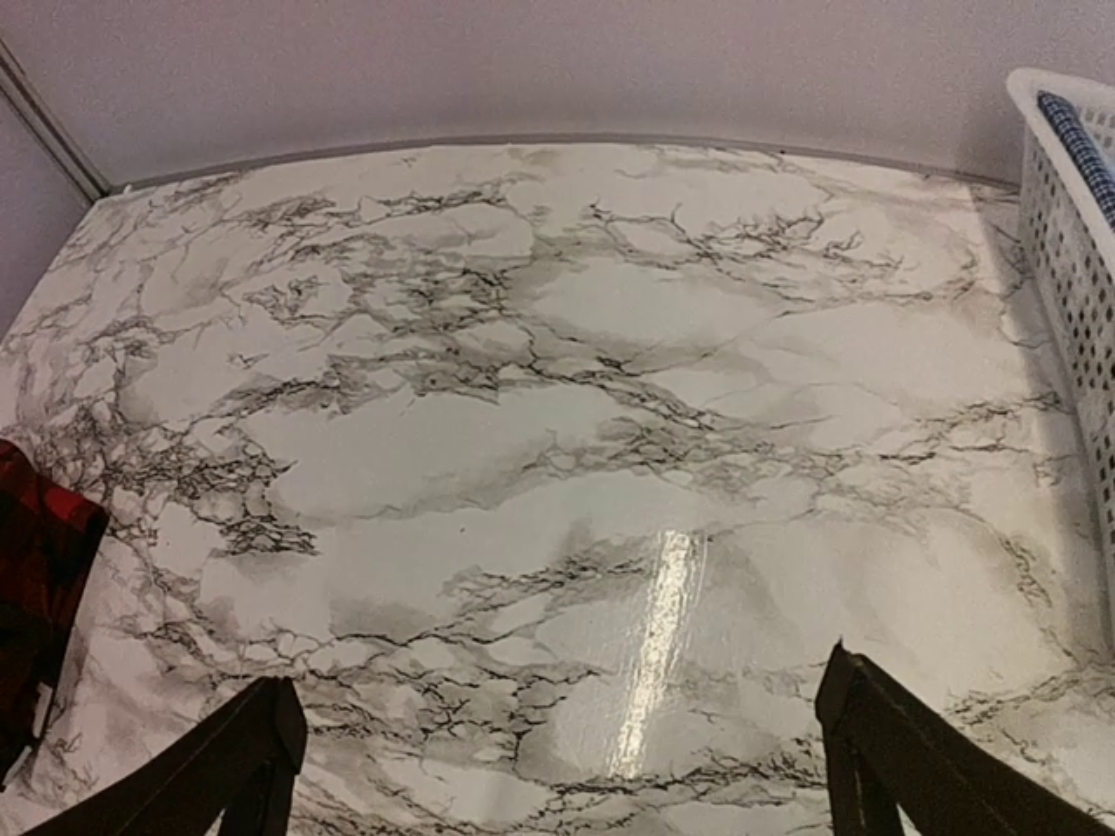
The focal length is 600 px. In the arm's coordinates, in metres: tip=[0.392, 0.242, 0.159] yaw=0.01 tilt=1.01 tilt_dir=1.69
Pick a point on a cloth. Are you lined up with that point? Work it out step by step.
Cloth: at (53, 530)
Spot straight below the gripper: (613, 730)
Gap right in the picture ≈ -0.361 m
Gap up in the picture ≈ 0.093 m
Picture right, in the arm's axes = (cos(yaw), sin(yaw)) = (cos(0.01), sin(0.01)) = (1.000, 0.010)
Picture up, in the arm's axes = (-sin(yaw), cos(yaw)) = (-0.010, 1.000)
Move = gap right × picture right + gap up × picture up = -0.361 × (1.000, 0.010) + 0.093 × (-0.010, 1.000) = (-0.362, 0.089) m
Goal = tip + move = (0.392, 0.242) + (-0.362, 0.089) = (0.030, 0.331) m
Length of the move = √((-0.362)² + 0.089²) = 0.373 m
Lined up (within 0.02 m)? 0.373 ≥ 0.02, so no
